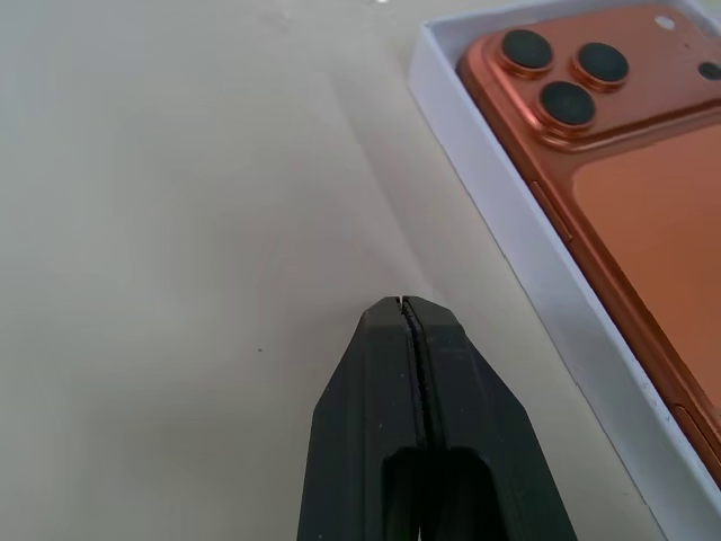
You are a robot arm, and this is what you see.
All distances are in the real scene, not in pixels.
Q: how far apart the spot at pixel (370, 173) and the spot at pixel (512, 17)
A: It comes to 2.6 inches.
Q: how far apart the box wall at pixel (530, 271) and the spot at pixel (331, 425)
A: It comes to 2.8 inches.
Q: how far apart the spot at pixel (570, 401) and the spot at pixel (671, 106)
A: It comes to 3.2 inches.
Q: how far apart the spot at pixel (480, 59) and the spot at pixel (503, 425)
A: It comes to 3.8 inches.
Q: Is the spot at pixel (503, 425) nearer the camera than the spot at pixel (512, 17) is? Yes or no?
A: yes
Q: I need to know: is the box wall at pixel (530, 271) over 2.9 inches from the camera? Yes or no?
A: yes
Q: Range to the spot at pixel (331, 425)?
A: 2.4 inches.
